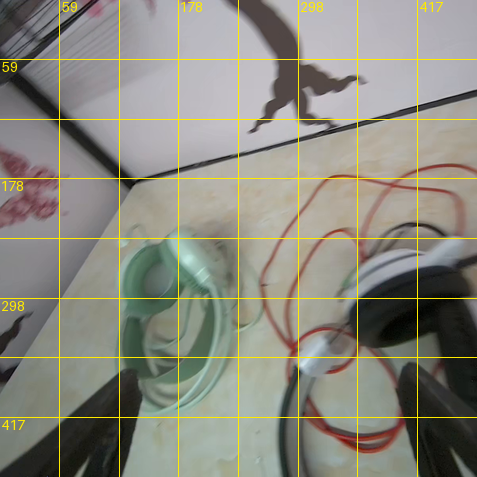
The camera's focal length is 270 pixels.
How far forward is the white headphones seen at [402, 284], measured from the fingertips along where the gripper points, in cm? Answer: About 9.7 cm
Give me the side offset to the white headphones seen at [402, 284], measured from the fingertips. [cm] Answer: Right 10.2 cm
